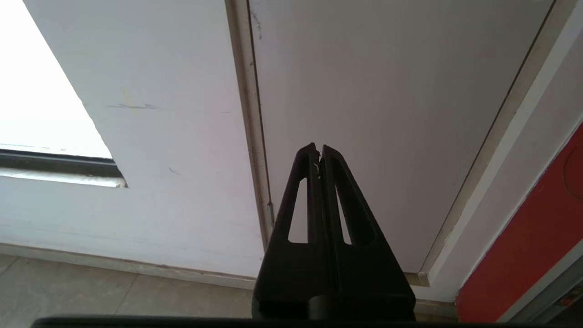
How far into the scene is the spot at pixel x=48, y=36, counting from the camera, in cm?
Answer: Estimated at 60.3 cm.
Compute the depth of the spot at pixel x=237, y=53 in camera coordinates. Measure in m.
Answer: The spot at pixel x=237, y=53 sits about 0.586 m away.
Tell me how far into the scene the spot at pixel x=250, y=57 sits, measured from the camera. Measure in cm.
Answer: It's 60.3 cm away.
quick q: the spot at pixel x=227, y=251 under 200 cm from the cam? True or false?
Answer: True.
